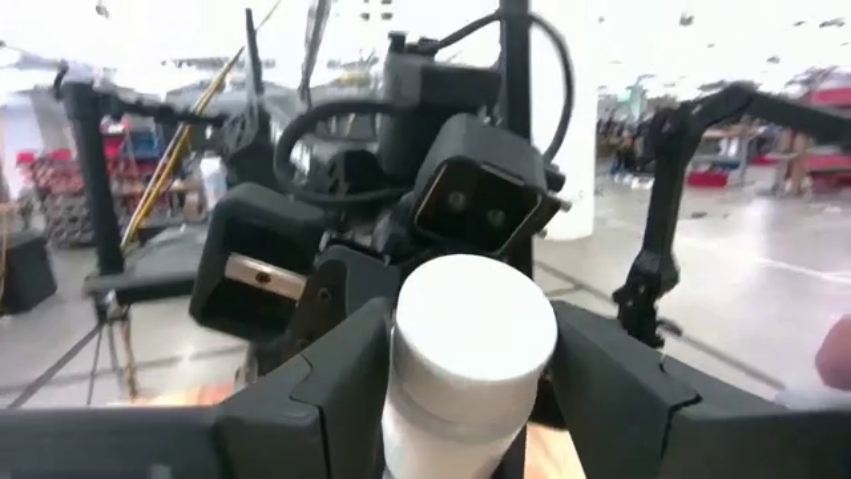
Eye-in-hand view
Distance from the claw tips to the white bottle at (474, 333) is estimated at 0.022 meters.
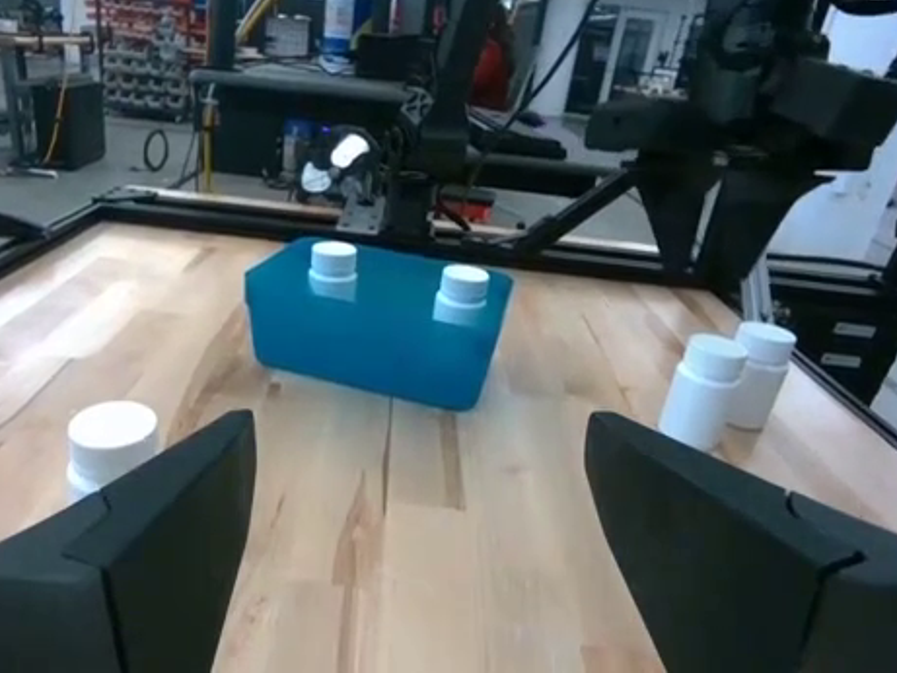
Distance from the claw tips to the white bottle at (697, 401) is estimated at 0.388 meters.
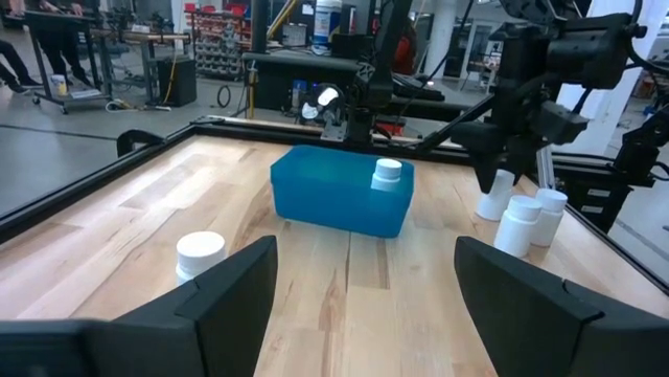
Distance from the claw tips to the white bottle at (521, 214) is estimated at 0.382 meters.
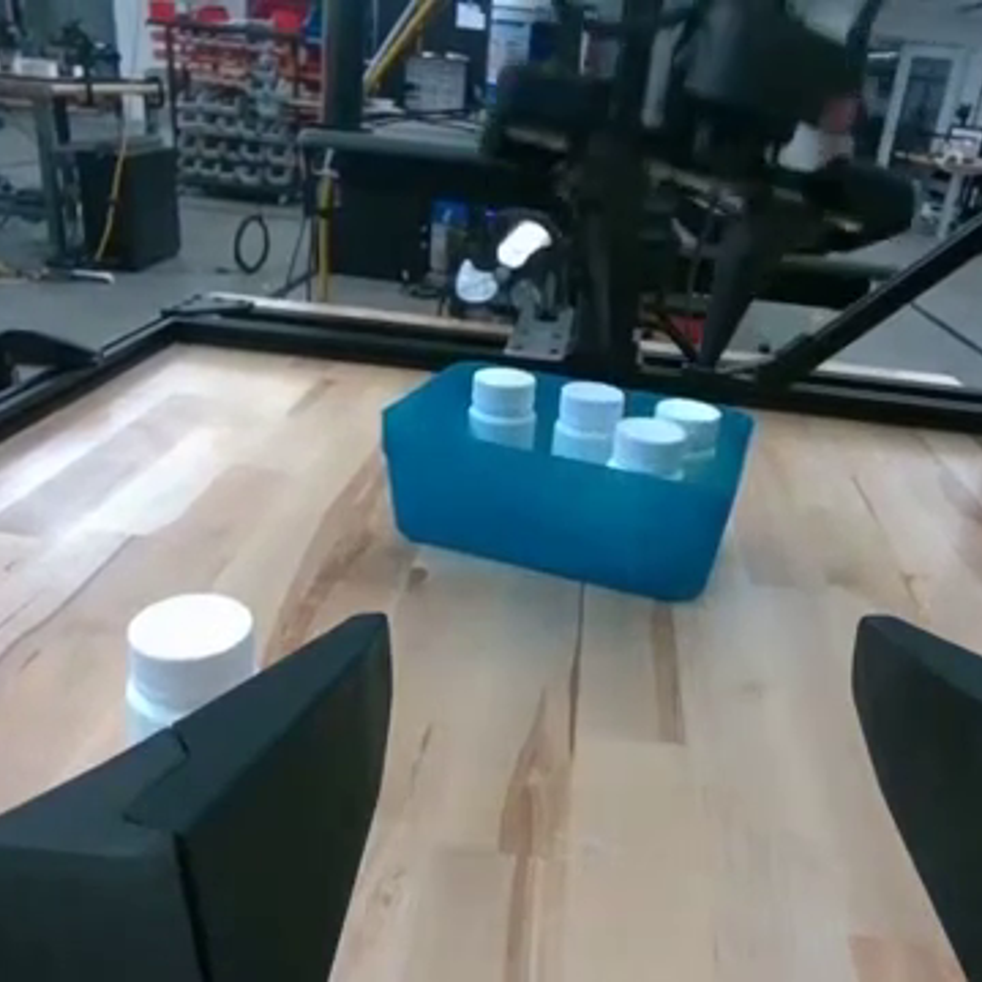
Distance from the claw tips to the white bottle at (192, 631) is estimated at 0.219 meters.
